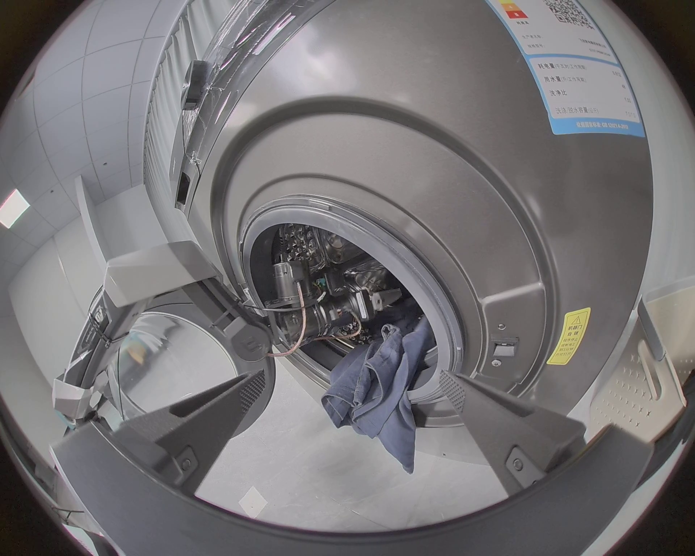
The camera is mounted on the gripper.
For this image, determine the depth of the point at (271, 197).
16.6 cm
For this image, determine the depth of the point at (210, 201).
21.3 cm
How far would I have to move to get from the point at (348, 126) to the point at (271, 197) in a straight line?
10.5 cm
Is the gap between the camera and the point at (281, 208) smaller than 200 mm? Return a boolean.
true
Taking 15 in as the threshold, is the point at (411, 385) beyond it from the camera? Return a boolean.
false
